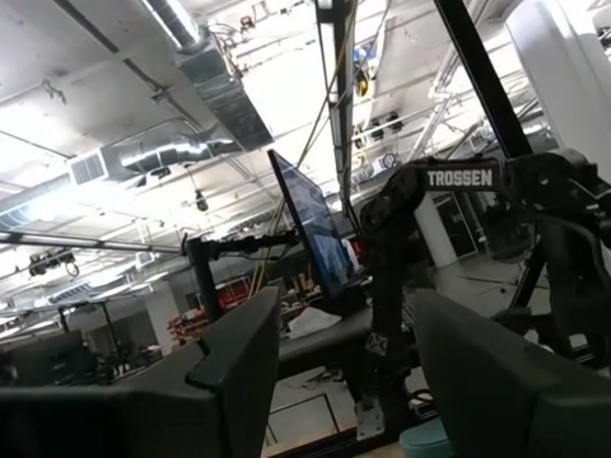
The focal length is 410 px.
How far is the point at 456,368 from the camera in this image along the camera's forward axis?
81mm

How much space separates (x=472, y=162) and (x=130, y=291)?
5.261m

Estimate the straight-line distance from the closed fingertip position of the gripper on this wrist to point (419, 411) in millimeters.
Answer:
713

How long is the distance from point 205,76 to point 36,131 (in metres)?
1.610

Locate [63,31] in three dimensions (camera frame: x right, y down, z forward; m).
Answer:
(-1.516, -1.238, 2.585)

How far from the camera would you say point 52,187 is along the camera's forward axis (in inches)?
151.34

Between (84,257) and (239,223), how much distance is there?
1.973 metres

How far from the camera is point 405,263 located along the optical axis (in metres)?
0.651

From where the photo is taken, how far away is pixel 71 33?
2.626 meters

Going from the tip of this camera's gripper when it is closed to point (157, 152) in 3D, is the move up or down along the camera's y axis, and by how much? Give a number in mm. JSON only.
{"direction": "up", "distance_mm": 707}

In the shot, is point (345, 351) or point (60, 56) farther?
point (60, 56)

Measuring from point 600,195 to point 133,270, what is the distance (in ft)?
17.804

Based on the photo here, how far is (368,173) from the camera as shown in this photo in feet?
16.799

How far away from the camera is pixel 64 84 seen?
2.985 metres

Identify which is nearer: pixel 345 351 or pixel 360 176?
pixel 345 351

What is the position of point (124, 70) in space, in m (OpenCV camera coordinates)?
(-1.342, -1.174, 3.064)

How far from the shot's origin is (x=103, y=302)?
507.0 cm

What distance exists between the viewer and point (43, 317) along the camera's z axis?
4965 millimetres

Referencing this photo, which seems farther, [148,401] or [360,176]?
[360,176]

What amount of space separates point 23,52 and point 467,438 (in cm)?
334.1

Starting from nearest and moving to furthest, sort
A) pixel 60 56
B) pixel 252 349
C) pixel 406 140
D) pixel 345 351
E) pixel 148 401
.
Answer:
1. pixel 148 401
2. pixel 252 349
3. pixel 345 351
4. pixel 60 56
5. pixel 406 140

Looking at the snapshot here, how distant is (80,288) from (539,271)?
5.443 meters

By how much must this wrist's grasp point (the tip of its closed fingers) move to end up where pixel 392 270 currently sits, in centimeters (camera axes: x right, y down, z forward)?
(12.7, 4.5, 54.2)

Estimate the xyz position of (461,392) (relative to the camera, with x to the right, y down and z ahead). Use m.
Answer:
(0.030, 0.032, 0.079)

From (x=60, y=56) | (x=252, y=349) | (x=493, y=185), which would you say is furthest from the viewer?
(x=60, y=56)

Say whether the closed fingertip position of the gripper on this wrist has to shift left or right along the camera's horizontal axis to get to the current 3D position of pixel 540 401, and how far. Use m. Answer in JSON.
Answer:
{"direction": "right", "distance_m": 0.021}

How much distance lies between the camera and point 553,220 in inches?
17.02
